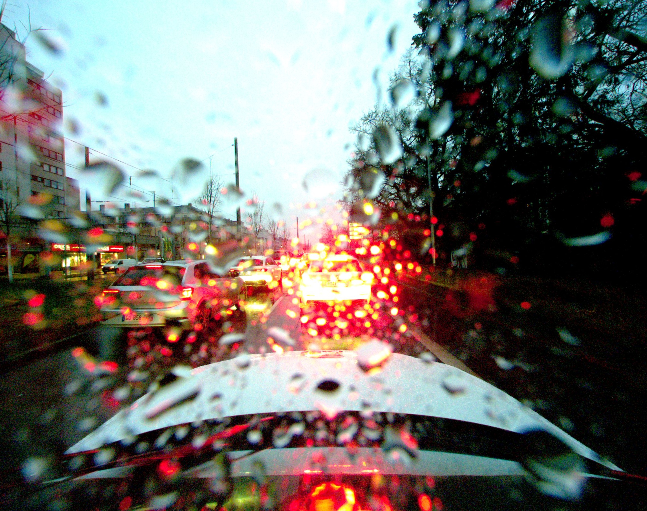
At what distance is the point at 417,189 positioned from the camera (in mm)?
15162

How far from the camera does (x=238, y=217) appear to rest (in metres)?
19.1

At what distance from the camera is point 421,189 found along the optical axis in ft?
47.8

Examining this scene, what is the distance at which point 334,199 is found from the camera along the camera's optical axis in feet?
117

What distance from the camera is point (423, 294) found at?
31.4 feet

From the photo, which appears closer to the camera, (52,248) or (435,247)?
(435,247)

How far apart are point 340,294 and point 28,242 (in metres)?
50.7

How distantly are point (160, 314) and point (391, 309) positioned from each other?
466cm

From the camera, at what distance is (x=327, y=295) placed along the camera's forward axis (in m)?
6.20

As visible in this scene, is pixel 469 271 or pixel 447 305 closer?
pixel 447 305

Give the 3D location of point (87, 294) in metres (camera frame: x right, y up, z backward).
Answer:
(-9.50, -1.53, -10.41)

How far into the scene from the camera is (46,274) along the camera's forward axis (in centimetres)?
3031

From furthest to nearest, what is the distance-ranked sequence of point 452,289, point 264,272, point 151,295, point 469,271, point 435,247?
point 435,247
point 264,272
point 452,289
point 469,271
point 151,295

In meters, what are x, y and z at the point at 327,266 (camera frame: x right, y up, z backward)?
(0.09, -0.26, -6.29)

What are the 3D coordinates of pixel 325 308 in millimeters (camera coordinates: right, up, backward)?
(53, -1224, -6162)

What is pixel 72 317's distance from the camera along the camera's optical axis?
19.7 feet

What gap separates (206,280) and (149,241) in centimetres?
6107

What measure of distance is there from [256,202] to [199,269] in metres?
20.0

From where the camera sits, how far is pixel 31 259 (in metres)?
32.8

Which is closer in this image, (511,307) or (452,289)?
(511,307)

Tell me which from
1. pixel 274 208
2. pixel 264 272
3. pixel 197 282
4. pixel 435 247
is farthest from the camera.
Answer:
pixel 274 208

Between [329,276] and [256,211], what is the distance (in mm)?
19053

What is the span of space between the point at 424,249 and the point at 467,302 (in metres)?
8.04
